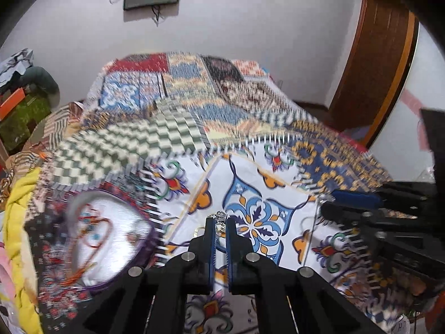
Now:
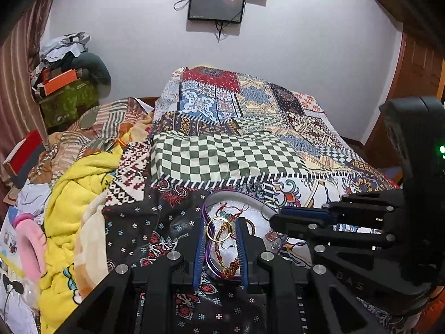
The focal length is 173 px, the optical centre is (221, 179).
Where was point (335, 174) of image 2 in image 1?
[252, 141]
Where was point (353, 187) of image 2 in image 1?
[286, 154]
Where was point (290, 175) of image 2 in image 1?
[175, 155]
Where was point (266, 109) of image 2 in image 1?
[194, 83]
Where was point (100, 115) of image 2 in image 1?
[47, 127]
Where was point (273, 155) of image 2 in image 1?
[161, 134]
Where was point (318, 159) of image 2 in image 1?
[233, 125]
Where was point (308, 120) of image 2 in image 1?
[247, 86]
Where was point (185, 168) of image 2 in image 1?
[74, 172]
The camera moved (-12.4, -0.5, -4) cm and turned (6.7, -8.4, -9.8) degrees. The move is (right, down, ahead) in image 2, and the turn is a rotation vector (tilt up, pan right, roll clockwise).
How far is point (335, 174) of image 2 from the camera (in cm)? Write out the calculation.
In image 1: (252, 141)
Lens distortion: too large to triangulate
Estimated depth ≈ 26.5 cm
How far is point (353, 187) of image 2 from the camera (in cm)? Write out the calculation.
In image 1: (286, 154)
Lens distortion: too large to triangulate
Estimated depth ≈ 26.1 cm
